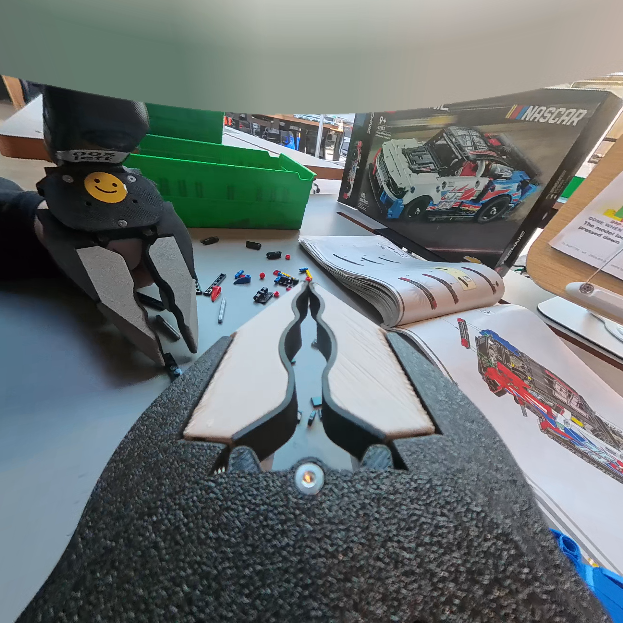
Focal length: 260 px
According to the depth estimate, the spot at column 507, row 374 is 10.0 inches from the camera.
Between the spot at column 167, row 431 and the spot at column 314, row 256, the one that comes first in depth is the spot at column 167, row 431.
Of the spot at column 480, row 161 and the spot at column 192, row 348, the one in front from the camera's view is the spot at column 192, row 348.
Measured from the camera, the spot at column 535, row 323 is 12.4 inches away.
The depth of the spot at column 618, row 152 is 12.4 inches.
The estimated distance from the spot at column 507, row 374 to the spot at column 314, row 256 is 11.0 inches.
